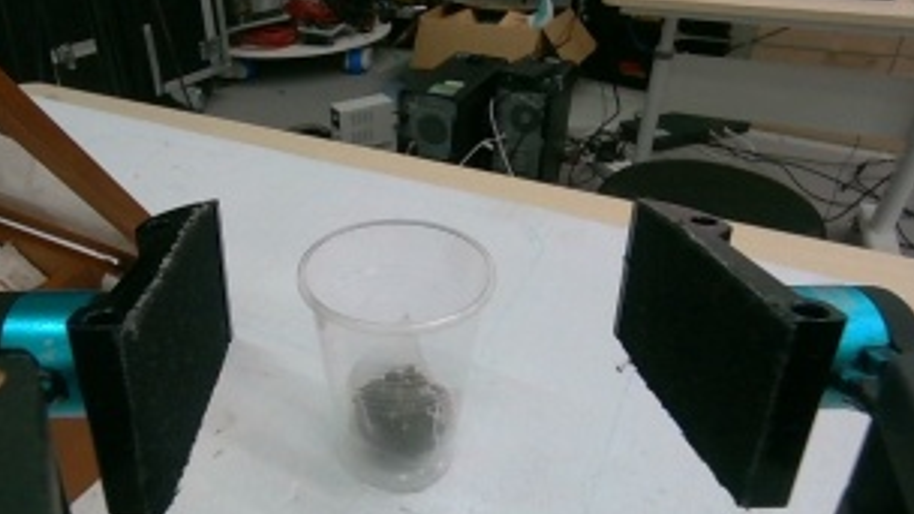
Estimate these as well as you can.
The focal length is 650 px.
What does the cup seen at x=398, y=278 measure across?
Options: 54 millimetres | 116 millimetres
54 millimetres
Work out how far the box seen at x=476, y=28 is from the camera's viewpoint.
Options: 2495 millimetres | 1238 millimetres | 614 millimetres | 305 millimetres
2495 millimetres
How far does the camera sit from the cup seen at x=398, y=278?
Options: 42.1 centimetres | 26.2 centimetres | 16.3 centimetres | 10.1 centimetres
26.2 centimetres
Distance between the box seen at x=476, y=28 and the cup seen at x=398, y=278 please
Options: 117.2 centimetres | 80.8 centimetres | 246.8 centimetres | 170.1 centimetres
246.8 centimetres
